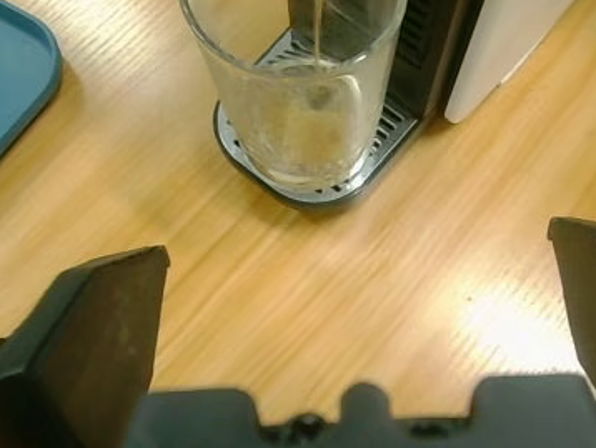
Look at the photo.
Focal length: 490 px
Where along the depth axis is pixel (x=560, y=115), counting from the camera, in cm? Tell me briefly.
The camera sees pixel (x=560, y=115) at a depth of 27.0 cm.
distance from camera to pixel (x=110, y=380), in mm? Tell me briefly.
The distance between the lens and pixel (x=110, y=380) is 92 mm.
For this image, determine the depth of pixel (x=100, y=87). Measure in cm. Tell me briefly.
Pixel (x=100, y=87) has a depth from the camera of 28.8 cm.
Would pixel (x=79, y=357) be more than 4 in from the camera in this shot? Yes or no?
no
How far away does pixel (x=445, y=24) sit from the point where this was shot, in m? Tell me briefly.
From the viewpoint of this photo, pixel (x=445, y=24) is 0.192 m away.
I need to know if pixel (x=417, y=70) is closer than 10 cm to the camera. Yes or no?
no
